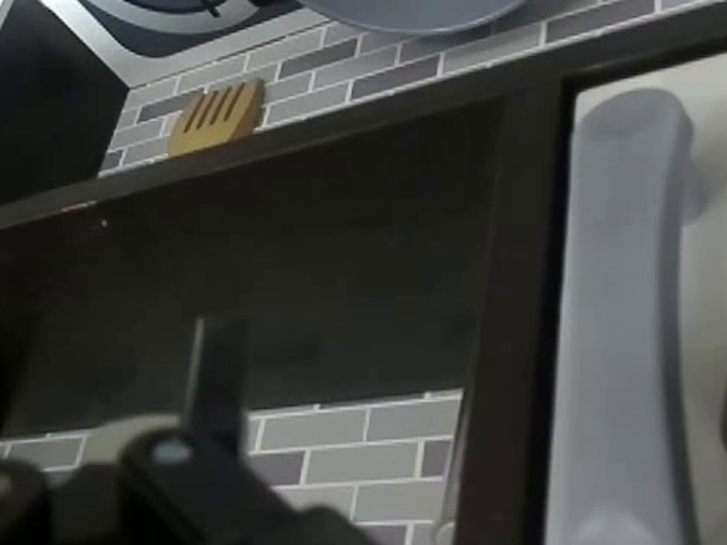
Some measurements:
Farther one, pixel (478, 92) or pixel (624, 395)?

pixel (478, 92)

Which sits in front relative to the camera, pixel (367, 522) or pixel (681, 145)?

pixel (681, 145)

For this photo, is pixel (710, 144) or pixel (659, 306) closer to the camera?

pixel (659, 306)

